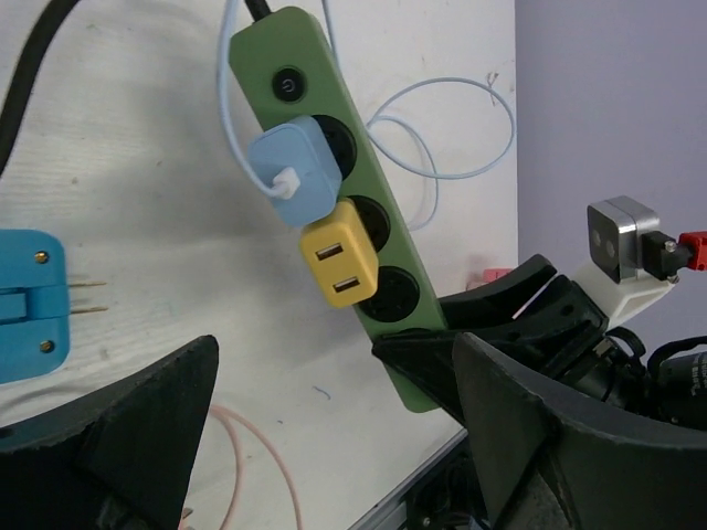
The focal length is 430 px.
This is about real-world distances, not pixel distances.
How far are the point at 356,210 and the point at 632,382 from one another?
20.4 cm

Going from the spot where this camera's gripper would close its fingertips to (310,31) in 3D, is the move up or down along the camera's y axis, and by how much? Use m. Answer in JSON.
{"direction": "up", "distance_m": 0.133}

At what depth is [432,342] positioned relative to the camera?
25.1 centimetres

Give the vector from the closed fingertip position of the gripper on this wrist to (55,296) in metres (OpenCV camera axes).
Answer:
(-0.129, -0.012, 0.043)

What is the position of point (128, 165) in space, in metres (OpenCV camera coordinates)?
(-0.123, -0.055, 0.226)

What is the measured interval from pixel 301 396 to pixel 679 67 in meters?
0.64

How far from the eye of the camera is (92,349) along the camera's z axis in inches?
8.51

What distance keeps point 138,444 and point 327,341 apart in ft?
0.85

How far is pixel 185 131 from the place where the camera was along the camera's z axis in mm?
250

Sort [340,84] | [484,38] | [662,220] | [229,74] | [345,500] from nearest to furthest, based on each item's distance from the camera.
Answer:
1. [340,84]
2. [229,74]
3. [345,500]
4. [484,38]
5. [662,220]

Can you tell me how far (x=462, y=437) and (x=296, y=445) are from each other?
28.5 cm

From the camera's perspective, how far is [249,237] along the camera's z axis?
28.7 centimetres

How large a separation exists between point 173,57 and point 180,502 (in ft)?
0.76

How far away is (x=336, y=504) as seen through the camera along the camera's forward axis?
36.6cm

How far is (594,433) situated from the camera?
0.07 m

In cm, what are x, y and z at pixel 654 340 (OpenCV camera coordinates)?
(43.1, 10.6, 62.5)

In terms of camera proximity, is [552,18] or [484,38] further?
[552,18]

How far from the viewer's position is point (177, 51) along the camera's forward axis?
0.24 m

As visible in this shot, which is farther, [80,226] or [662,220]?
[662,220]

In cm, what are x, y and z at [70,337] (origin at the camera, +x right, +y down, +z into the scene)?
(-14.2, 3.4, 20.9)

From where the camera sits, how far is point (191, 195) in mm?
254

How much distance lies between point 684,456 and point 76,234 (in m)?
0.24

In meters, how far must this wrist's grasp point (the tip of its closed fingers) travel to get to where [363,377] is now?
0.25

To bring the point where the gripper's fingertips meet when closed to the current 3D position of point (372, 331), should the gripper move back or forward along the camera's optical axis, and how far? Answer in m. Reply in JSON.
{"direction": "forward", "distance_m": 0.113}

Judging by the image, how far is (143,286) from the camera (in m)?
0.23

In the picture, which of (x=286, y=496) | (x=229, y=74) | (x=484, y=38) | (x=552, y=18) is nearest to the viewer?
(x=229, y=74)

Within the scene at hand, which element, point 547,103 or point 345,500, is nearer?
point 345,500
